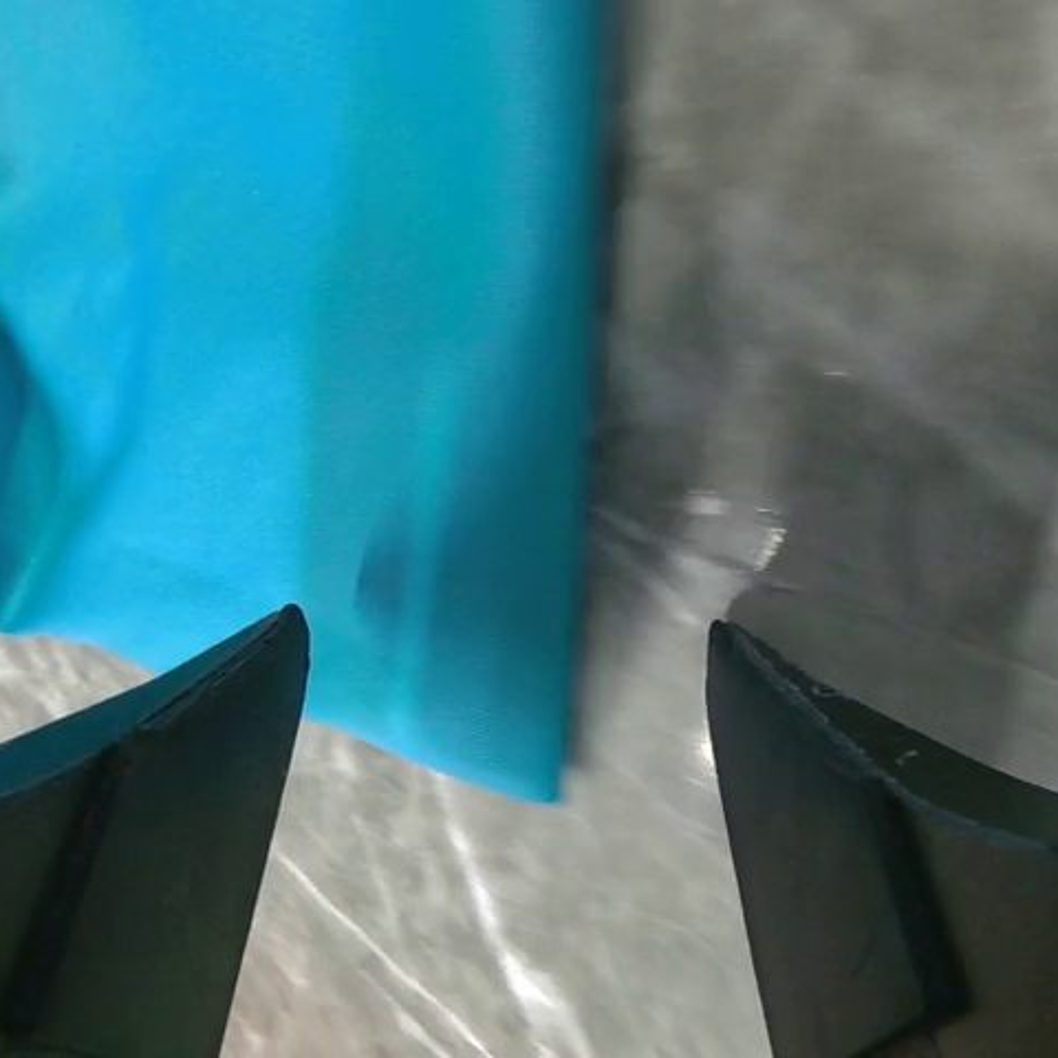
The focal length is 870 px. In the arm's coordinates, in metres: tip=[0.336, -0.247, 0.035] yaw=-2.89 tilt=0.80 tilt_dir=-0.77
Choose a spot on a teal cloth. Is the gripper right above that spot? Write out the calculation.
Teal cloth: pixel (221, 342)
Where the gripper would land: (553, 609)
Offset right in the image ≈ -0.076 m
Offset up in the image ≈ 0.049 m
Image right, in the arm's axes = (cos(yaw), sin(yaw)) = (cos(-2.89), sin(-2.89)) = (-0.969, -0.249)
Image up, in the arm's axes = (-sin(yaw), cos(yaw)) = (0.249, -0.969)
Move = offset right * image right + offset up * image up = -0.076 * (-0.969, -0.249) + 0.049 * (0.249, -0.969) = (0.086, -0.029) m
Target = tip + move = (0.336, -0.247) + (0.086, -0.029) = (0.422, -0.276) m
Distance to move = sqrt(0.086^2 + (-0.029)^2) = 0.091 m
Lined up (within 0.02 m)? 0.091 >= 0.02, so no
